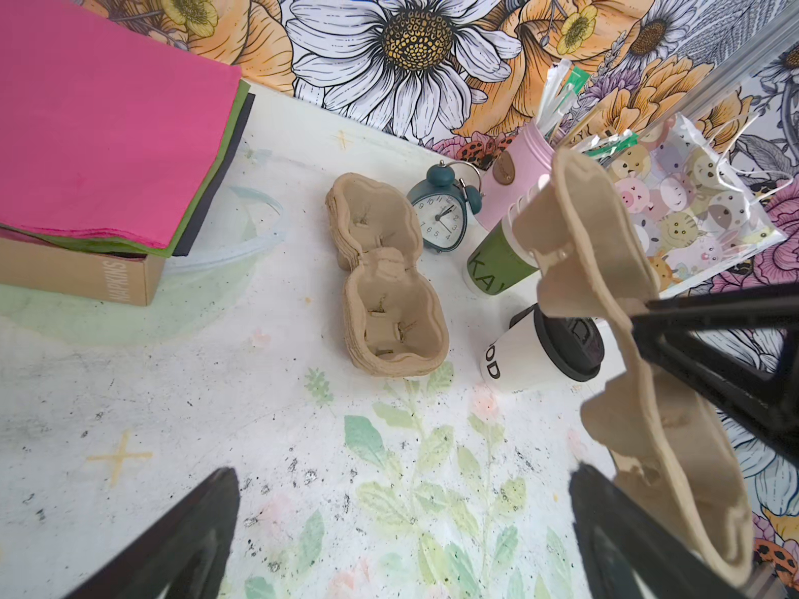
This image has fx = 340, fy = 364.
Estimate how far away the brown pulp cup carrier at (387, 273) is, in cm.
35.9
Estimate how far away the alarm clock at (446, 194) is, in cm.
41.9
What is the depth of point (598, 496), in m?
0.084
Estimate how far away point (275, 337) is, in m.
0.312
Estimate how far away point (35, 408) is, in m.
0.213
